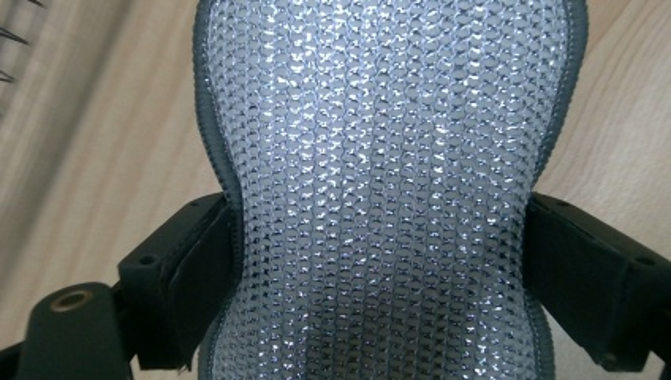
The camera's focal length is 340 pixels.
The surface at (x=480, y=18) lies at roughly 0.072 m from the camera.
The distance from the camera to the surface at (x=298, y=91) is 0.076 m.
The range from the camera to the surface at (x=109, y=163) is 0.123 m.
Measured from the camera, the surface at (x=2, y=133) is 0.125 m away.
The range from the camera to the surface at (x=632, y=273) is 0.060 m.
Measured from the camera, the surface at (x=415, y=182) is 0.077 m away.
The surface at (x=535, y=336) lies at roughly 0.081 m from the camera.
